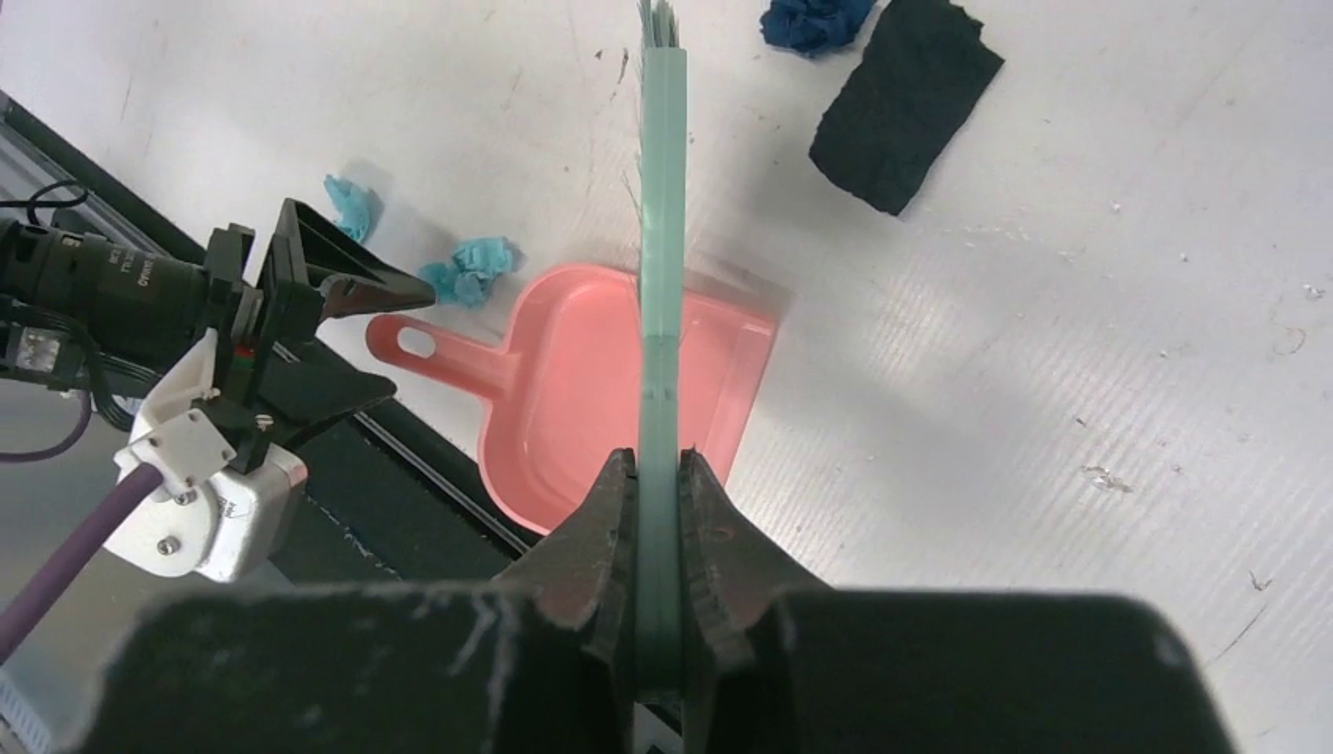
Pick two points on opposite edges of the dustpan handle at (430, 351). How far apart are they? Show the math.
True span ≈ 8.4 cm
Edges: (368, 328), (511, 381)
Span in pixels = √((511 - 368)² + (381 - 328)²) = 153 px
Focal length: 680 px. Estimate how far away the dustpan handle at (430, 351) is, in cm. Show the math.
Depth = focal length · true span / span in pixels = 680 · 8.4 / 153 = 37.3 cm
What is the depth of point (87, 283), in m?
0.24
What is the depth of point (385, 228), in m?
0.42
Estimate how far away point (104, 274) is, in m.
0.24
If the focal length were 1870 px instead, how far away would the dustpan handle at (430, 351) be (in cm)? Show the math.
Depth = focal length · true span / span in pixels = 1870 · 8.4 / 153 = 102.7 cm
